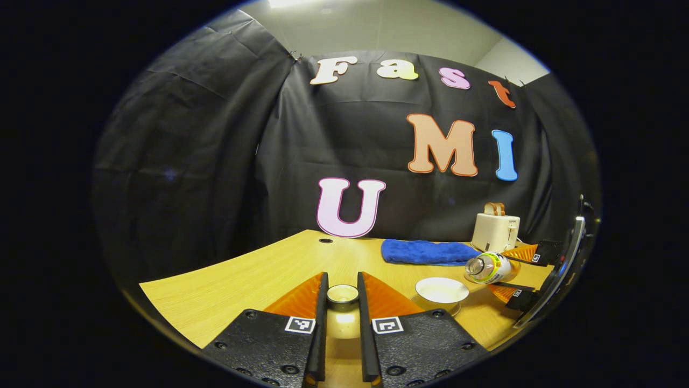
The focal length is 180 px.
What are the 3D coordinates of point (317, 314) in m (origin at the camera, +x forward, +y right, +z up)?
(0.069, -0.014, -0.070)

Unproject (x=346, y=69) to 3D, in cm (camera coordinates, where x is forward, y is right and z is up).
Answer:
(82.1, 1.1, 92.3)

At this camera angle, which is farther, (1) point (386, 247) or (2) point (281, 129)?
(2) point (281, 129)

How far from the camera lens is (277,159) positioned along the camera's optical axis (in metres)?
0.826

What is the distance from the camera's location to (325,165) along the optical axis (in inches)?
34.73

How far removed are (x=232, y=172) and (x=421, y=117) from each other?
0.927 metres

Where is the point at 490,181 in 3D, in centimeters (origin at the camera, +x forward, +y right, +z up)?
(64.8, 74.7, 8.9)

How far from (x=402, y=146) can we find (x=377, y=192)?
0.901 ft

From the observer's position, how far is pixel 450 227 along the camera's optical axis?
2.341ft

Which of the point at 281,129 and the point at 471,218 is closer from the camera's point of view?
the point at 471,218

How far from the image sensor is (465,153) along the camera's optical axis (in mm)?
663

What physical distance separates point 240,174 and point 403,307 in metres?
0.836

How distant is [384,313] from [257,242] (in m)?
0.877

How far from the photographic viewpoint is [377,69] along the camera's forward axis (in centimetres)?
76.7

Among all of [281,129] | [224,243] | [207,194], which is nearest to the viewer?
[207,194]

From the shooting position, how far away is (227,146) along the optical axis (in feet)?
1.955

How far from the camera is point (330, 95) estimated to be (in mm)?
853

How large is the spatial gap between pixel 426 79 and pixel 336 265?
1139mm

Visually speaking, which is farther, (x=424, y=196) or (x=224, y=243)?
(x=424, y=196)

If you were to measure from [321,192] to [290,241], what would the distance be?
353 millimetres

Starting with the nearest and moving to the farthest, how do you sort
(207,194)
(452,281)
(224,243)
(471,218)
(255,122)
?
(452,281)
(207,194)
(224,243)
(471,218)
(255,122)

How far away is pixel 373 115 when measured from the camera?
30.90 inches

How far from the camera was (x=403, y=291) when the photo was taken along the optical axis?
0.964 feet
